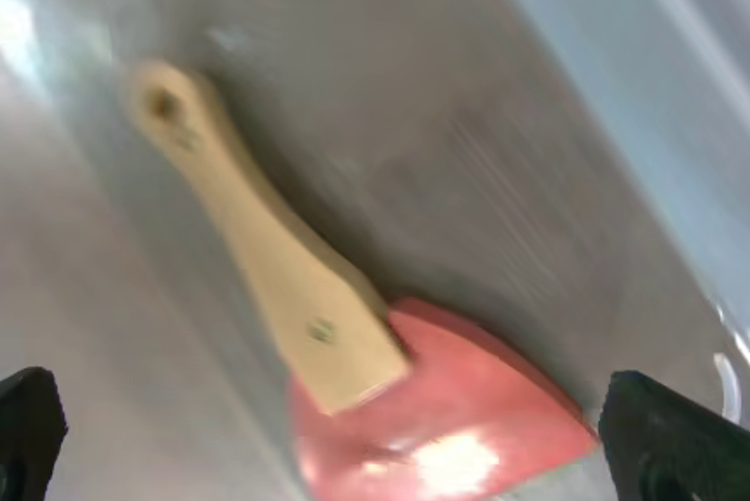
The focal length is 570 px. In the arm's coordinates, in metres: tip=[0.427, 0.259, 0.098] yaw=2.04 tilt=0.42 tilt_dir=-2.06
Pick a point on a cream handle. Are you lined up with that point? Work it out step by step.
Cream handle: at (321, 306)
Where the gripper would land: (402, 268)
Offset right in the image ~ -0.021 m
Offset up in the image ~ -0.008 m
Image right, in the arm's axes = (cos(yaw), sin(yaw)) = (cos(2.04), sin(2.04)) = (-0.452, 0.892)
Image up, in the arm's axes = (-sin(yaw), cos(yaw)) = (-0.892, -0.452)
Move = offset right * image right + offset up * image up = -0.021 * (-0.452, 0.892) + (-0.008) * (-0.892, -0.452) = (0.017, -0.015) m
New position = tip + move = (0.427, 0.259) + (0.017, -0.015) = (0.444, 0.244) m
Distance to move = sqrt(0.017**2 + (-0.015)**2) = 0.023 m
Lined up (within 0.02 m)? 0.023 >= 0.02, so no
